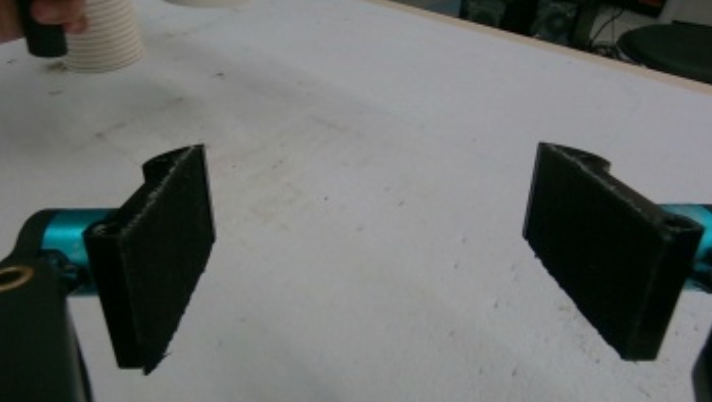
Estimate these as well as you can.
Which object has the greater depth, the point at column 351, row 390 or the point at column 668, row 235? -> point at column 351, row 390
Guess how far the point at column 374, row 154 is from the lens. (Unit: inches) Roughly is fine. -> 12
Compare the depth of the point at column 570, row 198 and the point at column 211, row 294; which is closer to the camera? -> point at column 570, row 198
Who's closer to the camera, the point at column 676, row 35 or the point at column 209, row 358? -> point at column 209, row 358
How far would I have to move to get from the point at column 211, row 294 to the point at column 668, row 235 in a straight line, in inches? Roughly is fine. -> 7
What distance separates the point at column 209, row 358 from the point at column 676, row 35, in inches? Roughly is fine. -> 49
